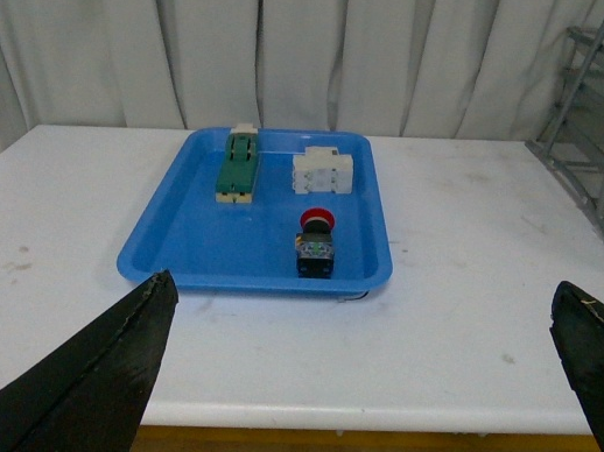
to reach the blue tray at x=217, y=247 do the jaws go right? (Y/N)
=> N
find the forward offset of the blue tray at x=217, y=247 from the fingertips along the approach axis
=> approximately 325 millimeters
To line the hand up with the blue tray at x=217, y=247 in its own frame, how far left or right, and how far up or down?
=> 114 millimeters to the left and 248 millimeters down
